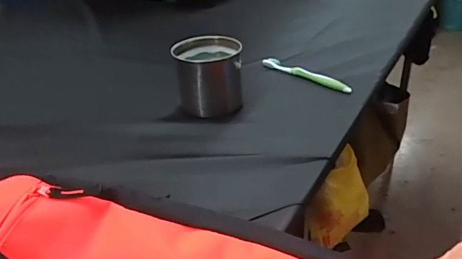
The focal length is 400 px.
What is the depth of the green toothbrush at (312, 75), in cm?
70.1
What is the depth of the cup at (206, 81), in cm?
61.8
